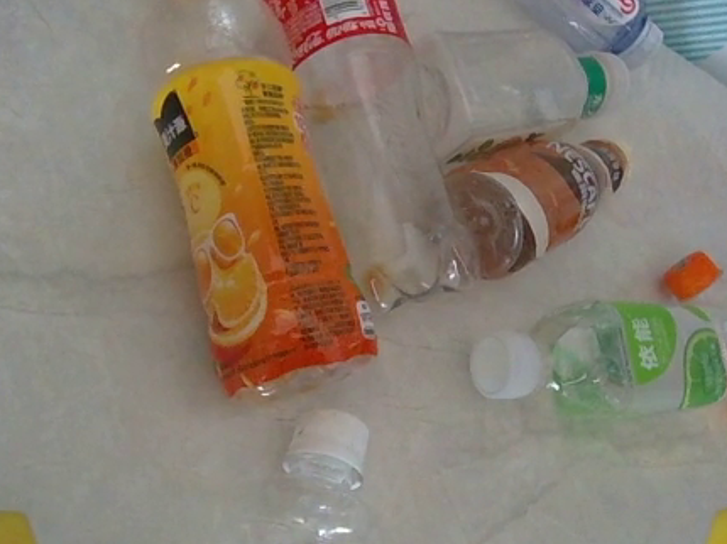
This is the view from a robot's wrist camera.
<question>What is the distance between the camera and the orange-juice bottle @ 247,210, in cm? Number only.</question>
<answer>24.4</answer>
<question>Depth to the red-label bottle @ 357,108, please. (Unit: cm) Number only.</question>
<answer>29.3</answer>
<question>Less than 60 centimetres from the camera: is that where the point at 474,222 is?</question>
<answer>yep</answer>
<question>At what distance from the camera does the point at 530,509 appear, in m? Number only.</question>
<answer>0.330</answer>
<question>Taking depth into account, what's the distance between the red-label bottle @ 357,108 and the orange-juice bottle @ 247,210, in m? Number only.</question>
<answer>0.080</answer>
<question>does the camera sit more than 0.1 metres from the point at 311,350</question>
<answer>yep</answer>
